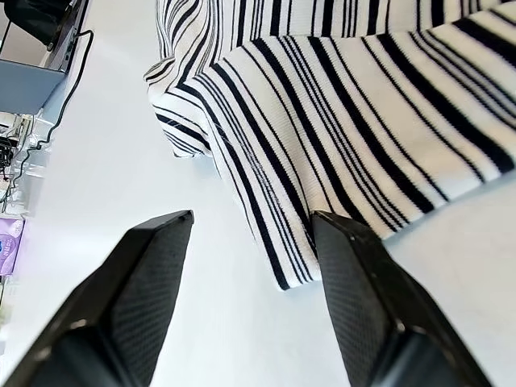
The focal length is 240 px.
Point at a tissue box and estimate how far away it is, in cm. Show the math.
Pixel: (11, 227)
Edges: (12, 218), (12, 272)
Span in pixels = 272 − 218 = 54 px
Actual span ≈ 11.6 cm
Depth = focal length × actual span / span in pixels = 240 × 11.6 / 54 = 51.6 cm
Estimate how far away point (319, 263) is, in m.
0.089
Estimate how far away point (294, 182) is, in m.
0.104
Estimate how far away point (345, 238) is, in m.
0.068
